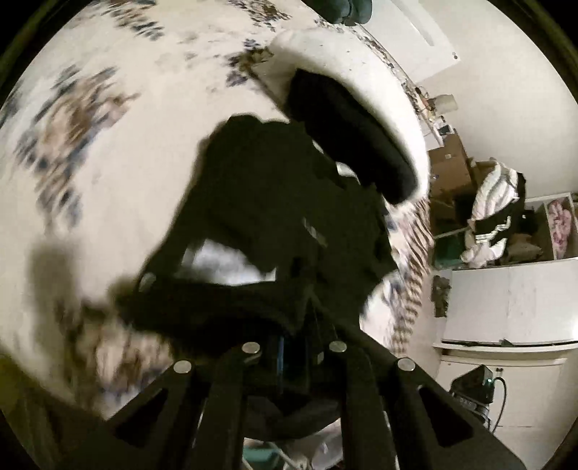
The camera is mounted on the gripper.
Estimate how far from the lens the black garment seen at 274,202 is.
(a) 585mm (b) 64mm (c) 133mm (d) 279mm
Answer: (d)
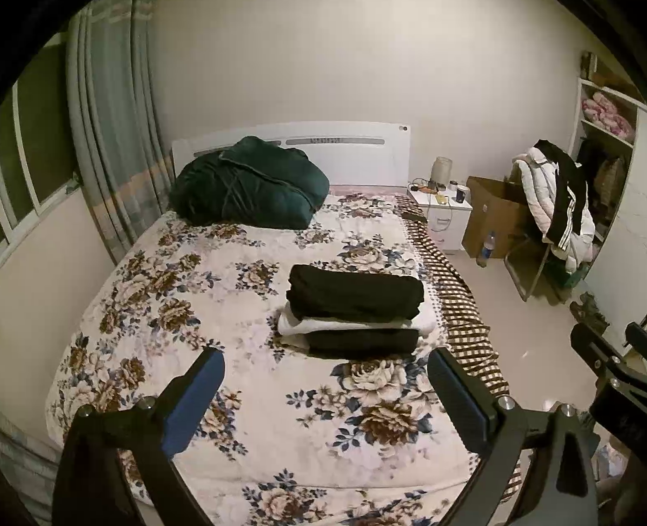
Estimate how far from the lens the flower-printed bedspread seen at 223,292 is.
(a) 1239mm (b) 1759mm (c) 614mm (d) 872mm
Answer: (d)
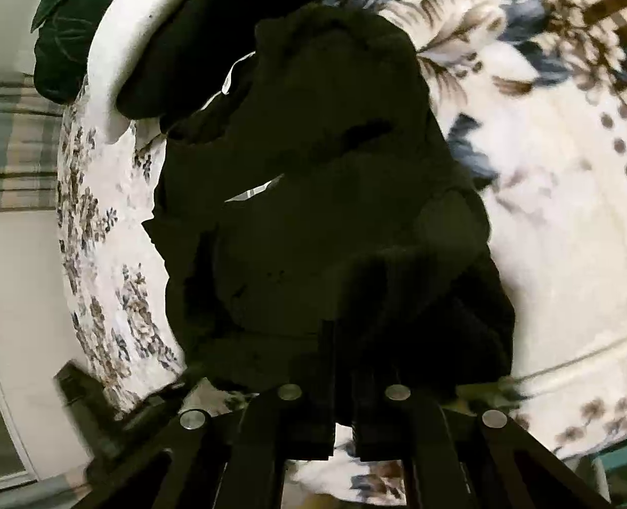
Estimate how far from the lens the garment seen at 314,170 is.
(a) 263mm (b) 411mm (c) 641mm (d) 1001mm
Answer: (a)
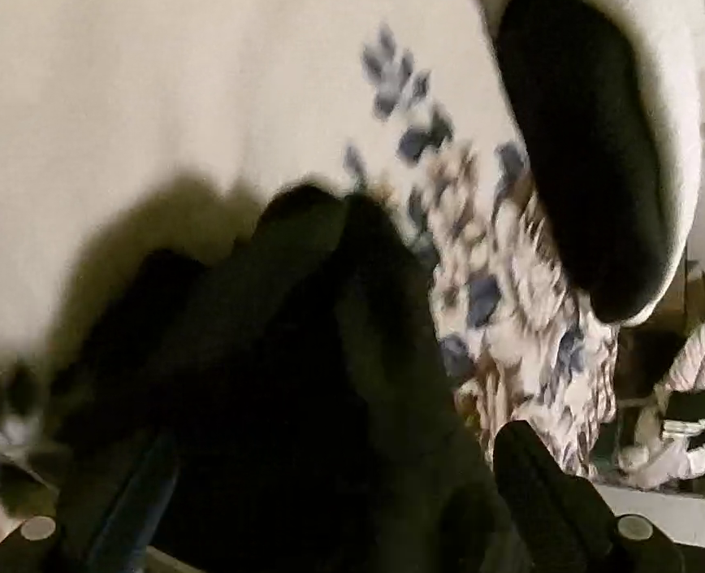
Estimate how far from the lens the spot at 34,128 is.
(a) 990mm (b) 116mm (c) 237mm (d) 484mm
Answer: (b)
